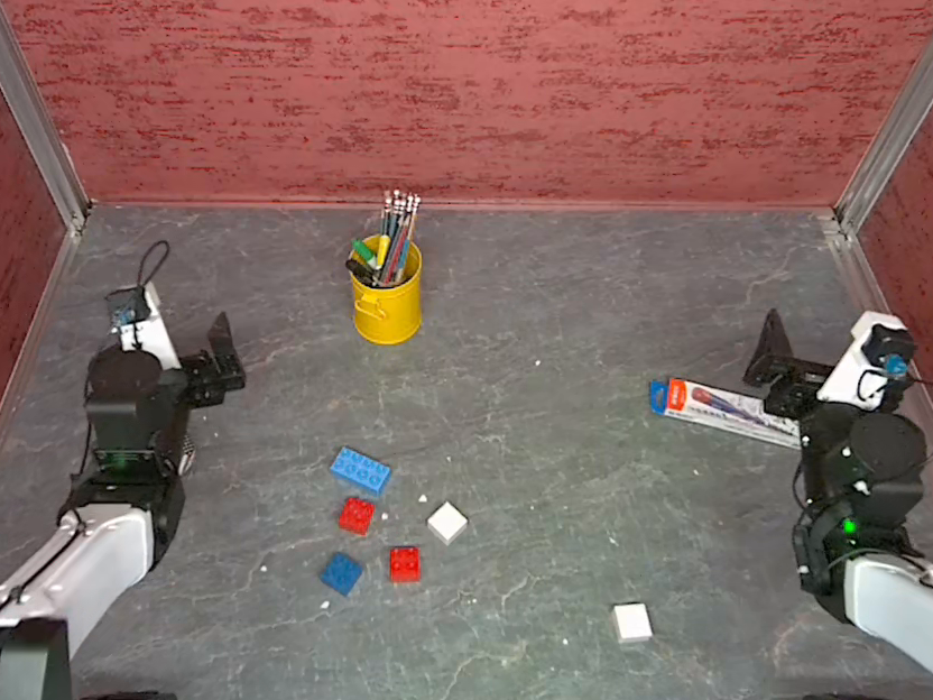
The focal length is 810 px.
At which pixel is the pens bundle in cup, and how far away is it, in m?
(380, 261), 1.018 m
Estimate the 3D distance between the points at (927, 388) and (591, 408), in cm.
47.5
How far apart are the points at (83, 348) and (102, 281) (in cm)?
12.1
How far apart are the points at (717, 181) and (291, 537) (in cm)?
79.9
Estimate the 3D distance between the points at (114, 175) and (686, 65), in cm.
83.8
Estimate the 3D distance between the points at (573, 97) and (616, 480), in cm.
50.6
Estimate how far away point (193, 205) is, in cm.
125.2
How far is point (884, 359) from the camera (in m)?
0.69
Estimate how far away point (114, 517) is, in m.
0.61
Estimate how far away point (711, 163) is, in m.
1.20
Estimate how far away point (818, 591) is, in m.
0.68
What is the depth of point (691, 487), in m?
0.95
